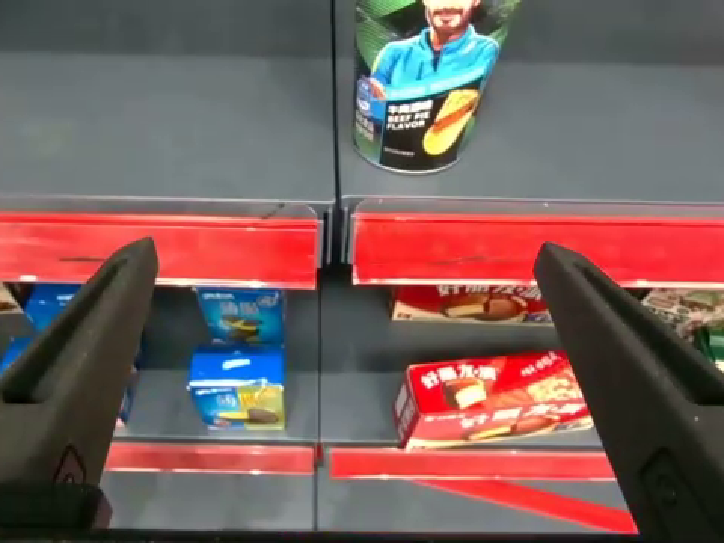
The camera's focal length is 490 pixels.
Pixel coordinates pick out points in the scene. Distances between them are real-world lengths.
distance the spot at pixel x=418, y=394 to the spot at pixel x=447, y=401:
2.7 cm
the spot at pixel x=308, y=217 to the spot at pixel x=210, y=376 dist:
26.4 cm
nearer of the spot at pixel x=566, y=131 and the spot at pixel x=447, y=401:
The spot at pixel x=566, y=131
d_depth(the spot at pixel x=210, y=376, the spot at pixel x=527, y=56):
11.5 cm
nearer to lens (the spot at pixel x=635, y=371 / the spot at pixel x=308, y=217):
The spot at pixel x=635, y=371
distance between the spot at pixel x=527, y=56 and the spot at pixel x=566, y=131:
7.6 cm
